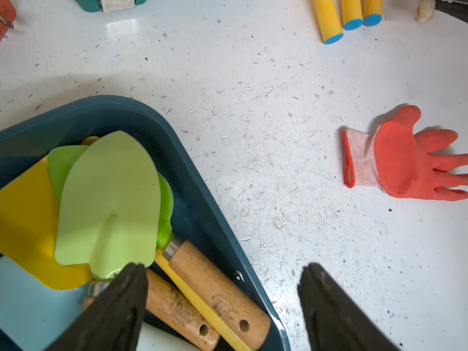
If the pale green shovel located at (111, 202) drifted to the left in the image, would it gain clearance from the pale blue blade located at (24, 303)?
no
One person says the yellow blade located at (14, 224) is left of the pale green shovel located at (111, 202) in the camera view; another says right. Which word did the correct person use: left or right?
left
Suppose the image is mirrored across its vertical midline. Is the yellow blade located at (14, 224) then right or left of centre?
right
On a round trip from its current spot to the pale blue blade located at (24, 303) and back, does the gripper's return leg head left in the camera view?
no
